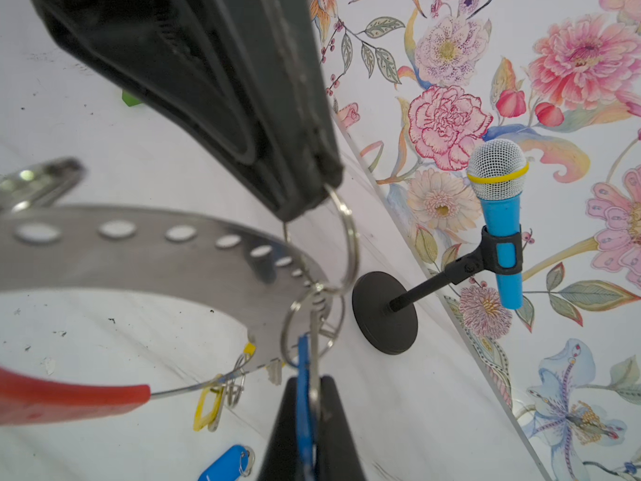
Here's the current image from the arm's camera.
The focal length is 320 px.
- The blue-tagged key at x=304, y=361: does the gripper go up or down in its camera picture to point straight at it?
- Up
